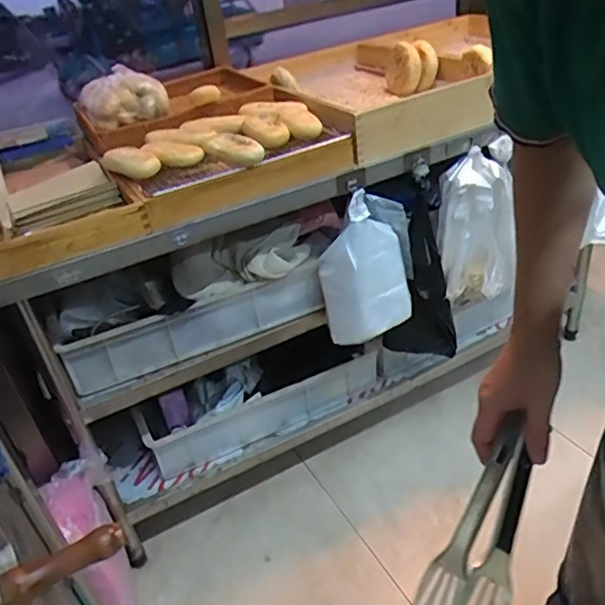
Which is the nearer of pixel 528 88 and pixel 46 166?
pixel 528 88

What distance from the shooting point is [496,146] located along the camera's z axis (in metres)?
1.22

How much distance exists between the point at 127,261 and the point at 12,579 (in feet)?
1.81

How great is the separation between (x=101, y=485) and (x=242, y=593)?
397 millimetres

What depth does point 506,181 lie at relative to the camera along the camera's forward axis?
121.5 cm

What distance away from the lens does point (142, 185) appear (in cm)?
97.5

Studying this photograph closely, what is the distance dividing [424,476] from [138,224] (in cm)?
97.6

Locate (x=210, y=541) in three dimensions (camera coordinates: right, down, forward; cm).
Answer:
(-22.2, 57.7, 138.6)

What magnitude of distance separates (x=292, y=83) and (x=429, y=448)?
38.65 inches

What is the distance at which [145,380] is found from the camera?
1141 millimetres

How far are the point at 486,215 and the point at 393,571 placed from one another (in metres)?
0.82

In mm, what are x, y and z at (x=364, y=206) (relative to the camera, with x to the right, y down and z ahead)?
(122, -188, 1119)

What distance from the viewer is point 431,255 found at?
1264mm

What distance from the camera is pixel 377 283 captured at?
1187 millimetres

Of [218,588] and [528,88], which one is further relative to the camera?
[218,588]

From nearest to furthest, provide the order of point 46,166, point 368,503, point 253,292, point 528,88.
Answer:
point 528,88
point 253,292
point 46,166
point 368,503

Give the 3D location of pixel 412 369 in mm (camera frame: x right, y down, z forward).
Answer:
(293, 179, 1524)

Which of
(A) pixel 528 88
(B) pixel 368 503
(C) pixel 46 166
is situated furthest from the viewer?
(B) pixel 368 503

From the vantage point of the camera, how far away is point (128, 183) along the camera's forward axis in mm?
964

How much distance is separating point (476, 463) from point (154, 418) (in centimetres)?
82.0

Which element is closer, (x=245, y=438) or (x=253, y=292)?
(x=253, y=292)

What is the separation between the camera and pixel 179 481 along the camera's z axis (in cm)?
131.5

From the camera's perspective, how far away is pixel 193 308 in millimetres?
1108
